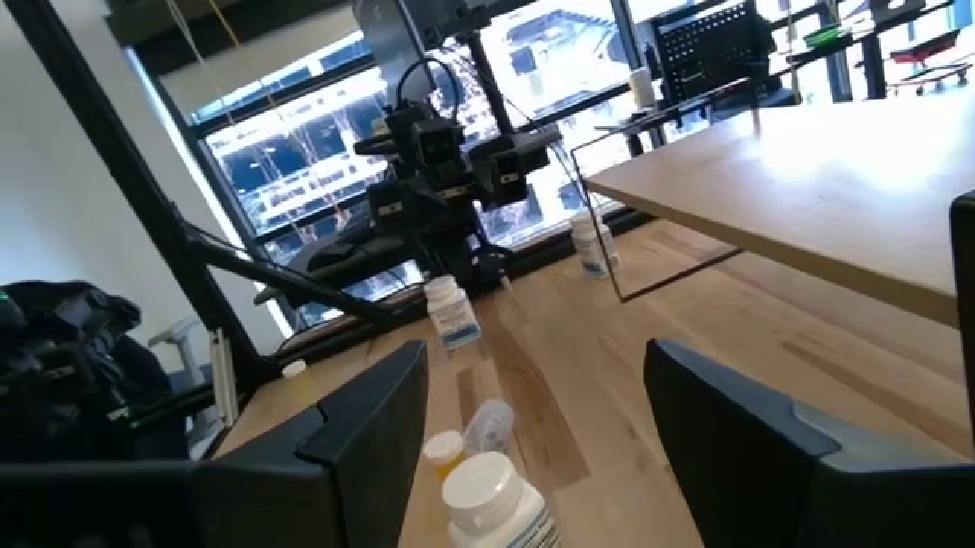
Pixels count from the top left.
Determine the lateral and vertical displacement of the end effector required to align it with the white bottle at (495, 504) in the gripper frame. (Unit: cm) Answer in a sentence.
Move the gripper 1 cm to the left and 13 cm down.
How deep is the white bottle at (495, 504) relative to the fingertips, in the gripper's pointing direction, in cm? Tell me briefly.
9 cm from the fingertips.
